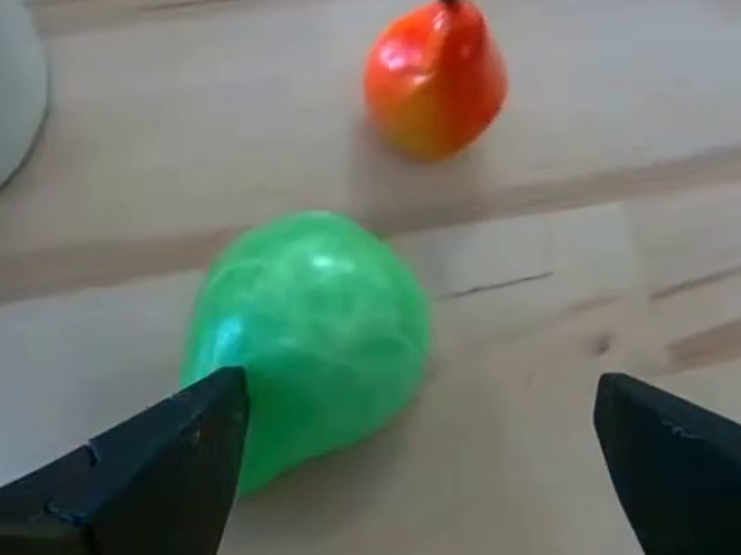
- What is the distance that the fingertips are from the green fruit?
A. 1 inch
B. 2 inches
C. 3 inches
- A.
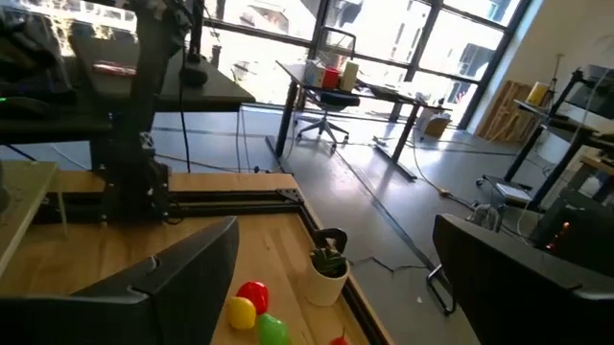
- What is the distance that the fingertips are from the yellow lemon?
A. 17 inches
B. 8 inches
- A.
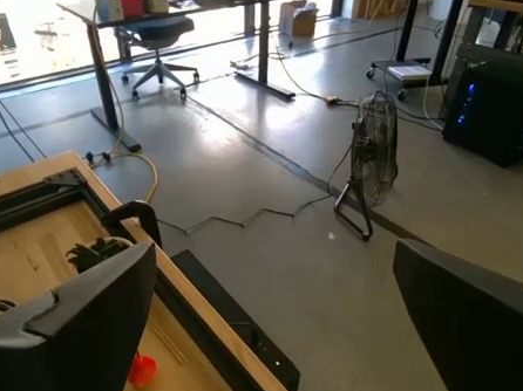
- What is the distance that the fingertips are from the plant seen at (89, 254)?
A. 8 inches
B. 16 inches
C. 6 inches
D. 11 inches
- B.
